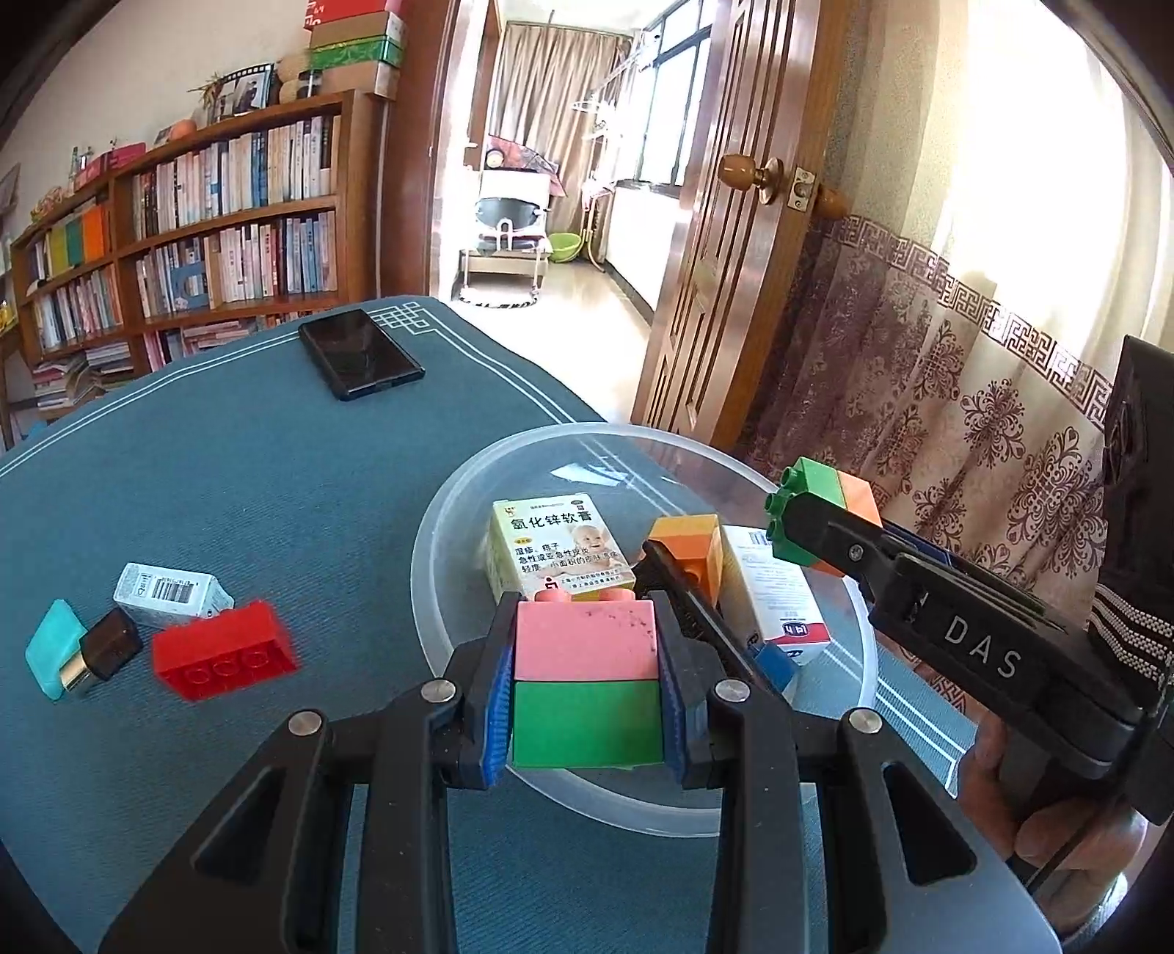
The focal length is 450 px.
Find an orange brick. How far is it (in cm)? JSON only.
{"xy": [687, 540], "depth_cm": 19.8}
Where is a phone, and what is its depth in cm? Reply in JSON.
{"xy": [360, 364], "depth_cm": 33.4}
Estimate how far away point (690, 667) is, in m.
0.086
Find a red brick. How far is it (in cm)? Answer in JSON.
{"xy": [224, 657], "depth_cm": 12.8}
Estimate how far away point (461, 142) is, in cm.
197.7
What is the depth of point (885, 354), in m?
0.490
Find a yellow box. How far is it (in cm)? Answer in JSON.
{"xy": [551, 544], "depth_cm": 17.3}
